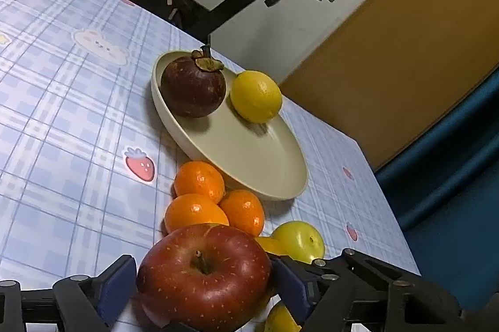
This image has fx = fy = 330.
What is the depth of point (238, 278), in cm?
12.1
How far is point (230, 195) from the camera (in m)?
0.229
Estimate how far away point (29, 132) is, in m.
0.168
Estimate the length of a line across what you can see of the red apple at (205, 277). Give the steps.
Physical span ≈ 5.3 cm
Endpoints: (141, 264), (269, 291)
Apparent span = √((269 - 141)² + (291 - 264)²) = 131 px
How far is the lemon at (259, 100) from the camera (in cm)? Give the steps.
Physical span ≈ 6.0 cm
Endpoints: (237, 75), (273, 117)
Apparent span = √((273 - 237)² + (117 - 75)²) = 55 px
Distance from the camera = focal length · physical span / apparent span = 330 · 6.0 / 55 = 36.0 cm
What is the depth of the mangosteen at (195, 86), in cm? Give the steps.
Physical span ≈ 5.6 cm
Endpoints: (180, 56), (209, 114)
Apparent span = √((209 - 180)² + (114 - 56)²) = 65 px
Distance from the camera = focal length · physical span / apparent span = 330 · 5.6 / 65 = 28.4 cm
